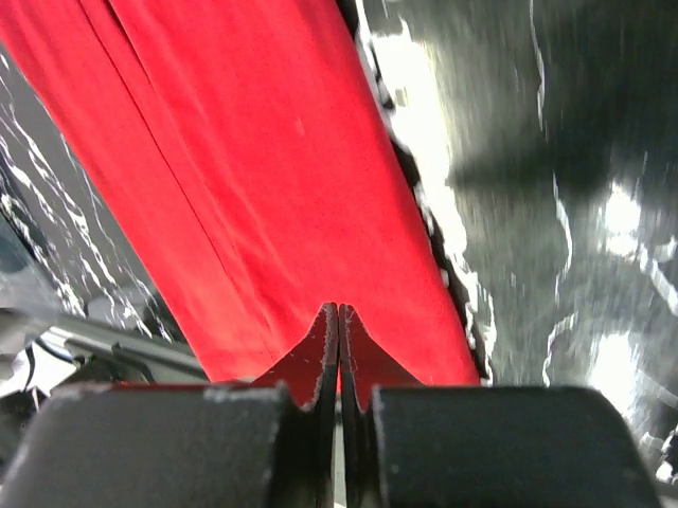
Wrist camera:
In camera coordinates, pixel 420,70 has a depth of 15.3 centimetres.
The camera is separated from pixel 333,345 by 10.4 centimetres.
The front-to-back separation from pixel 621,350 back to pixel 121,97 is 7.1 centimetres.
Pixel 386,316 has a depth from the camera of 22.2 centimetres.
